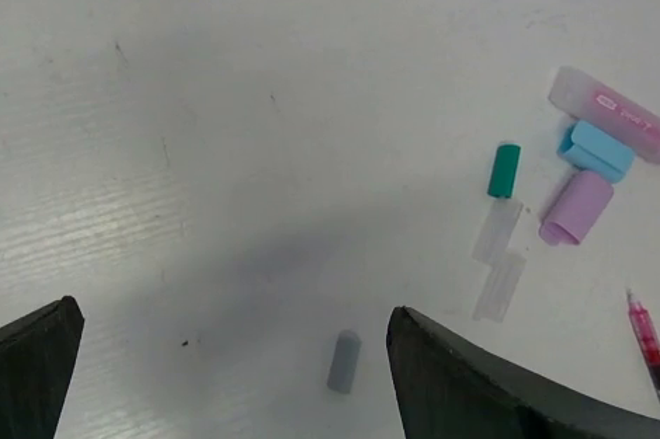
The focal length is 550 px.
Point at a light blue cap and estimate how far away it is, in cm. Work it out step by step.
Location: (587, 147)
Edge pixels: (566, 135), (626, 171)
Apparent span = sqrt((626 - 566)**2 + (171 - 135)**2) = 70 px
Physical span ~ 4.2 cm
Depth = focal length * physical span / apparent span = 550 * 4.2 / 70 = 33.0 cm
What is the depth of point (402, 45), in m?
0.312
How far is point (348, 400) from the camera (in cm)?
30.8
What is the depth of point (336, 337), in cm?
30.7
